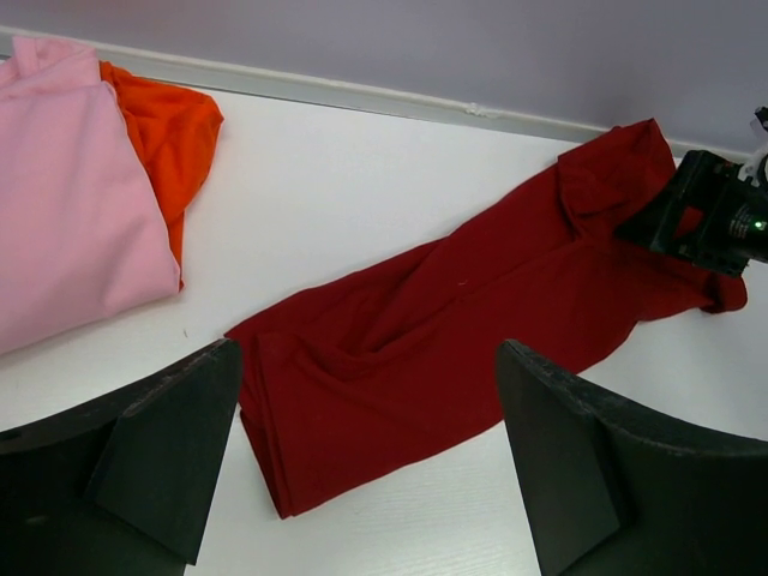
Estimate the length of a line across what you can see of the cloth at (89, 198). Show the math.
True size ≈ 20.6 cm
Endpoints: (89, 48), (89, 321)
Size in the image = 321 − 48 = 273 px
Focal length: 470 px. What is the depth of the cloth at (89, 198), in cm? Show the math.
Distance from the camera = focal length × true size / size in the image = 470 × 20.6 / 273 = 35.5 cm
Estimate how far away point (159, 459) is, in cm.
9.5
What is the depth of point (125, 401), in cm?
9.2
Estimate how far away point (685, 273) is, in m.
0.55
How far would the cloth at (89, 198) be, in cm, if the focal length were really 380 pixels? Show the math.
Distance from the camera = focal length × true size / size in the image = 380 × 20.6 / 273 = 28.7 cm
